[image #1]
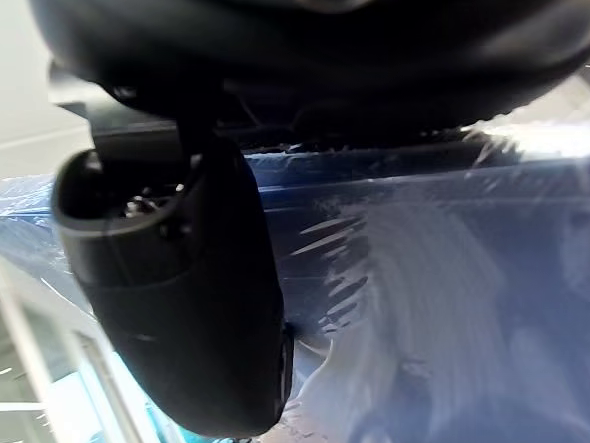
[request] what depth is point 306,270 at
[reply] 0.089 meters.
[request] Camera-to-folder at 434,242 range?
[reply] 0.075 meters.
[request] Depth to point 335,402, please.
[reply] 0.120 meters.
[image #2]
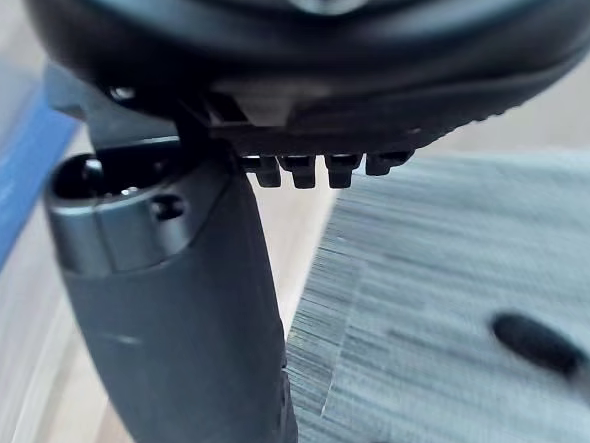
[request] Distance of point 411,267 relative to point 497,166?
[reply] 0.251 meters.
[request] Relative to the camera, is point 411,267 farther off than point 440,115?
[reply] Yes.
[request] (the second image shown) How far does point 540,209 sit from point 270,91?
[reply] 0.633 meters.
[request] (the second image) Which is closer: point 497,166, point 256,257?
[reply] Point 256,257.
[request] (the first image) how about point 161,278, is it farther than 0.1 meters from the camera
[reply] No.
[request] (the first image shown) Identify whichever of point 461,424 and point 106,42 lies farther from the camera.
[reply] Point 461,424.
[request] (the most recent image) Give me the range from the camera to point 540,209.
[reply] 0.512 meters.
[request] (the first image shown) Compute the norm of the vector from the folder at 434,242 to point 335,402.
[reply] 0.083 meters.
